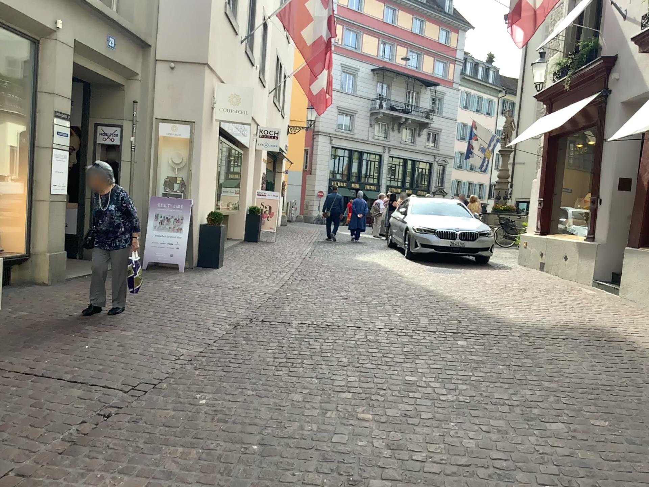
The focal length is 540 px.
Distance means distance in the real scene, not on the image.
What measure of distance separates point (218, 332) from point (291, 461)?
251cm

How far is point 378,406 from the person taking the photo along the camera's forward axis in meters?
3.37

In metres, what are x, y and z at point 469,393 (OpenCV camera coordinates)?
(1.00, 1.00, 3.62)

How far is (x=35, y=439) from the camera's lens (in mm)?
2791

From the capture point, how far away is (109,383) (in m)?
3.61

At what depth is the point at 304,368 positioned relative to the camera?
4082 mm

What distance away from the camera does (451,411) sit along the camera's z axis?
3312 millimetres

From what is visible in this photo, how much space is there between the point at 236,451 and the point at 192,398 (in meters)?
0.79

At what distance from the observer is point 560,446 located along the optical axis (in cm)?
287

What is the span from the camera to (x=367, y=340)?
4910 millimetres

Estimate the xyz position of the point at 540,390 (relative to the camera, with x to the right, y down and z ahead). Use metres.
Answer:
(1.51, 1.00, 3.68)

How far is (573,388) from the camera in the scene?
12.3 feet

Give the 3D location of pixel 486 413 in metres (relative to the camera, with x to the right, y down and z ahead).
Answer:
(1.02, 1.03, 3.28)

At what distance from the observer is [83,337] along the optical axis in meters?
4.50
